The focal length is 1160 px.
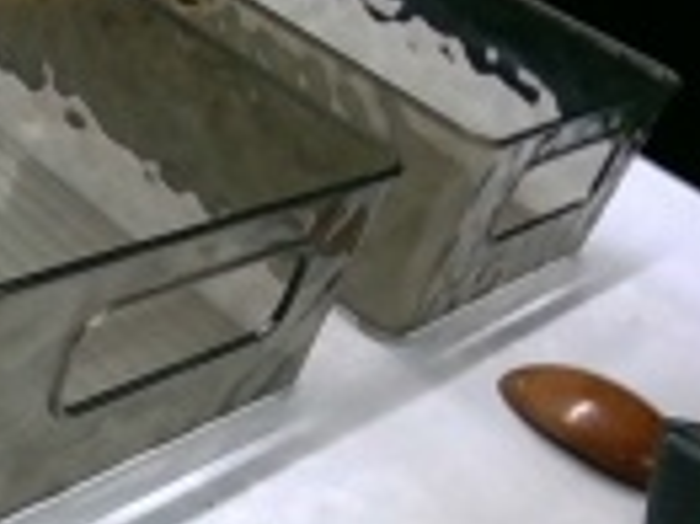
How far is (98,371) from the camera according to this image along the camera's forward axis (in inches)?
12.54

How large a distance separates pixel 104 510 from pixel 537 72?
0.967ft

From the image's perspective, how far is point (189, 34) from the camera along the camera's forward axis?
35.4cm

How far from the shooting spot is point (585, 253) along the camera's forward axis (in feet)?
1.664

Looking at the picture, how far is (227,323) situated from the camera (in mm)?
361

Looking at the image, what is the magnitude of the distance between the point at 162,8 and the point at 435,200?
4.00 inches

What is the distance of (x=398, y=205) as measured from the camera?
14.90 inches

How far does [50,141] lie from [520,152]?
0.156 meters

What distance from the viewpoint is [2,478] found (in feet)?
0.820

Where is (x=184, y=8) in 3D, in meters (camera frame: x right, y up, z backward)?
(-0.058, 0.087, -0.408)

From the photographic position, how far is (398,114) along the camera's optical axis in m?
0.369

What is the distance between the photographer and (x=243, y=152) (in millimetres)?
351

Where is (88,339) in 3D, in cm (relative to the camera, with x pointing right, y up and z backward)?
(-7.6, -2.2, -32.9)

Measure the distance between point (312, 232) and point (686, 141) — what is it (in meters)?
1.012

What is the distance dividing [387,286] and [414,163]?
4.3cm

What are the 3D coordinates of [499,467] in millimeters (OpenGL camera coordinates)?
(44, -63, -360)

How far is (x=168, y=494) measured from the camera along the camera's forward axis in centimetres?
29.3
